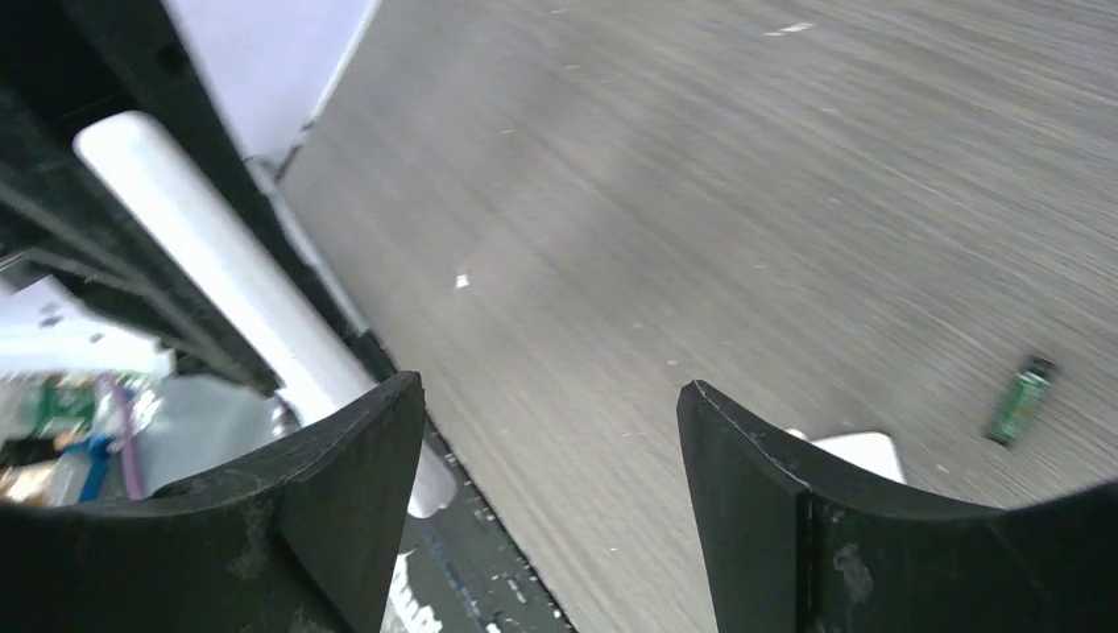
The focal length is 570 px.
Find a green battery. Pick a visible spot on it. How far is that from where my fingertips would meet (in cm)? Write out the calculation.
Where the fingertips would meet: pixel (550, 383), depth ≈ 14.9 cm
Green battery: pixel (1011, 421), depth ≈ 25.8 cm
Ahead = object depth - fingertip depth = 25.8 - 14.9 = 10.9 cm
Right of the fingertips ≈ 20.8 cm
Down from the fingertips ≈ 3.0 cm
Total distance = sqrt(ahead^2 + right^2 + down^2) = sqrt(10.9^2 + 20.8^2 + 3.0^2) = 23.7 cm
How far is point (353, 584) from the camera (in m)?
0.10
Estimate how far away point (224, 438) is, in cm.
64.2
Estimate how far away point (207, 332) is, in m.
0.14
